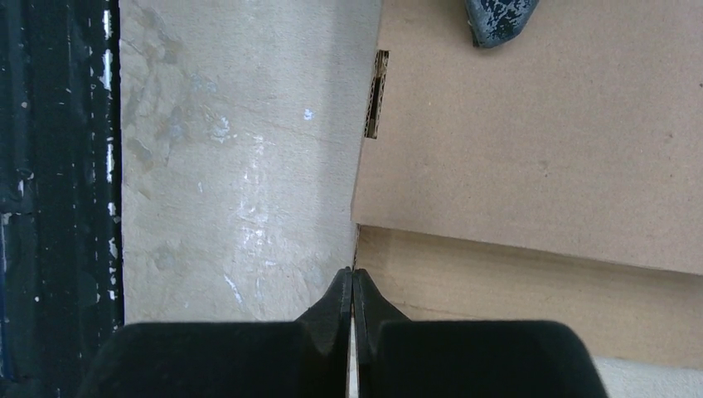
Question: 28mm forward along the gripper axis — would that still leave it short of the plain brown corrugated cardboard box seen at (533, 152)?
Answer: No.

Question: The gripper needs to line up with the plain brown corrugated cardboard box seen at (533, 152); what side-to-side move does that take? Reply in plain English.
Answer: The sideways correction needed to align the end effector with the plain brown corrugated cardboard box seen at (533, 152) is 6.2cm right.

